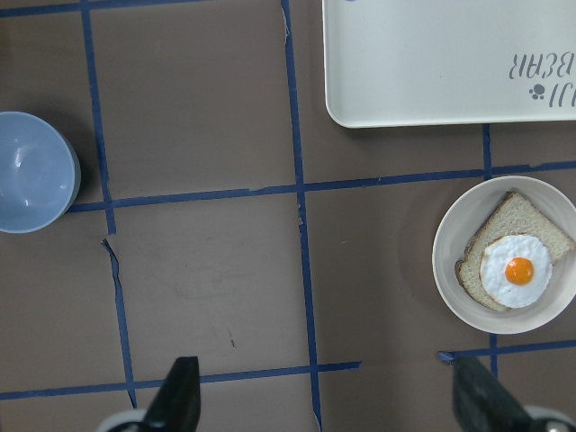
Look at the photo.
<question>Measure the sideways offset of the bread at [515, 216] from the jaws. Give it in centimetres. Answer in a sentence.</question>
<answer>The left/right gap between the gripper fingers and the bread at [515, 216] measures 26.2 centimetres right.</answer>
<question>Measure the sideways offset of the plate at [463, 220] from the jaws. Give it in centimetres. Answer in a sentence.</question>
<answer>The left/right gap between the gripper fingers and the plate at [463, 220] measures 20.2 centimetres right.</answer>
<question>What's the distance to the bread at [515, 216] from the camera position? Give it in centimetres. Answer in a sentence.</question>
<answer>The image puts the bread at [515, 216] at a depth of 51.4 centimetres.</answer>
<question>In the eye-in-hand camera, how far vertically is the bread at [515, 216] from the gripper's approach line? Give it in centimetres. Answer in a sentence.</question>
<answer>The up/down offset of the bread at [515, 216] from the tool axis, in the tool frame, is 1.9 centimetres up.</answer>
